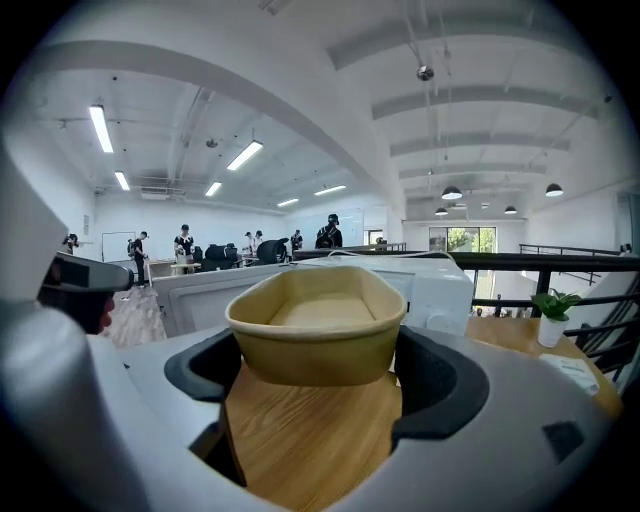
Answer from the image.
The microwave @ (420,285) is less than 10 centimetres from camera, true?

no

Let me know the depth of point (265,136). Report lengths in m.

About 3.001 metres from the camera.

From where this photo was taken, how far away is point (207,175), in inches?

The camera is 163.9 inches from point (207,175).

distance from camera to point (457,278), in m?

I'd estimate 0.186 metres.

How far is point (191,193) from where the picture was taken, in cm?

Maybe 418.2 centimetres.

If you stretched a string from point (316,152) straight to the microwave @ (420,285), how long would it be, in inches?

roughly 187.5 inches

